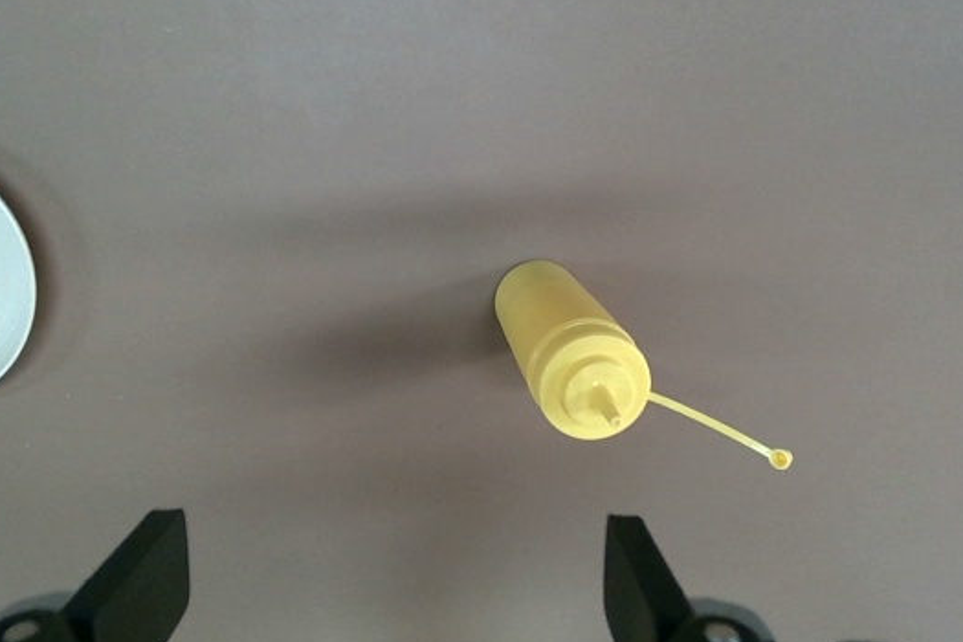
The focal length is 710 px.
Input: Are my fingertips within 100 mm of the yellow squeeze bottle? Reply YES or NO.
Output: NO
